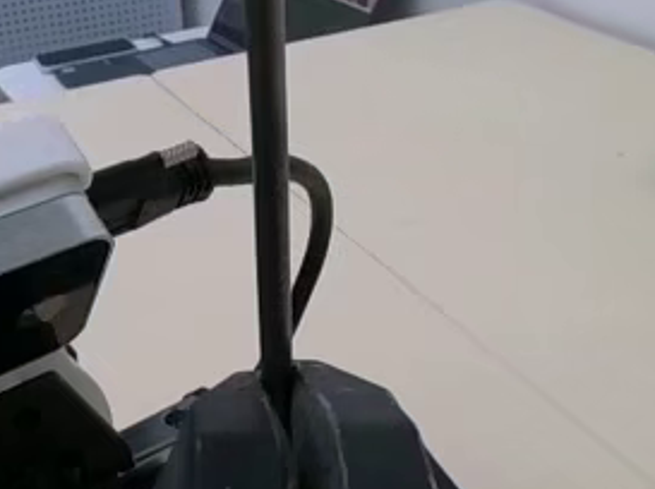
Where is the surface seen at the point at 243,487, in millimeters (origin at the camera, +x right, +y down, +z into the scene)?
(-6, 18, 70)

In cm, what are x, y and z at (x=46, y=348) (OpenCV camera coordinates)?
(-5.4, 2.0, 17.7)

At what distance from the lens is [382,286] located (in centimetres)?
51.2

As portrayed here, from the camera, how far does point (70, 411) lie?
179mm

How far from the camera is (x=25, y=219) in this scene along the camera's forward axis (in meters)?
0.151

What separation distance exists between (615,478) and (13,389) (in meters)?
0.283

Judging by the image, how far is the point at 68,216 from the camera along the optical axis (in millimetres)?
156

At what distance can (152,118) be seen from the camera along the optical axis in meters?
0.728

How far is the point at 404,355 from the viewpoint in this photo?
0.461 metres

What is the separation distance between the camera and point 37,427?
0.176 meters

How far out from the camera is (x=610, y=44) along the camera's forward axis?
84.1cm

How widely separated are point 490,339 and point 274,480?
16.21 inches

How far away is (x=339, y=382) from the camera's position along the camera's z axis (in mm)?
85

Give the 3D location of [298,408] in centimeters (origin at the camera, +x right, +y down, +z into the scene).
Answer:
(-0.3, 1.5, 8.7)
